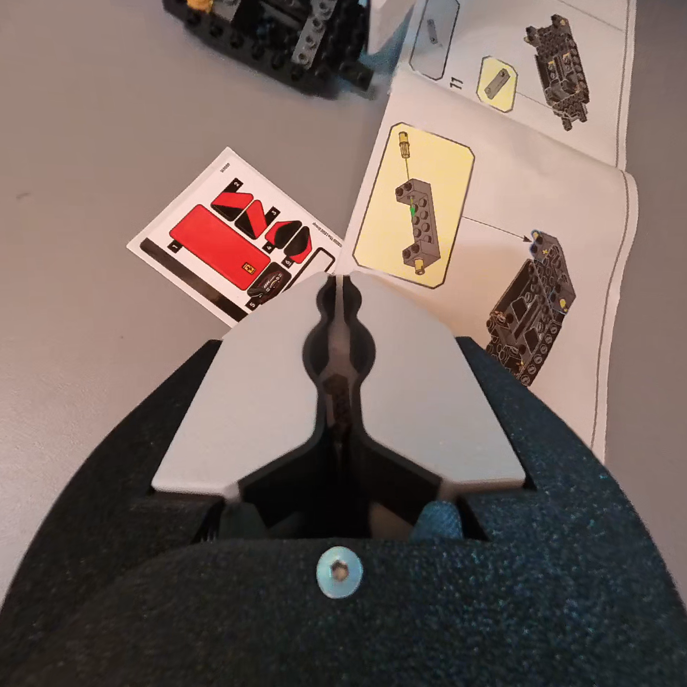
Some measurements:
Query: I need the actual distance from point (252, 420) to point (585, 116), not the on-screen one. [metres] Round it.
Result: 0.22
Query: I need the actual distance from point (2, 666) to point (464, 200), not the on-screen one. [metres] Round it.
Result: 0.18
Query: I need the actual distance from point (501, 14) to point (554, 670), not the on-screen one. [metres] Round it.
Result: 0.25
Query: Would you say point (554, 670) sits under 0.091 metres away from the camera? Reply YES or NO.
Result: YES
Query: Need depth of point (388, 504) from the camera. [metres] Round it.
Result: 0.08
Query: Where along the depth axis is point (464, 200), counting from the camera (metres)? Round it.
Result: 0.16
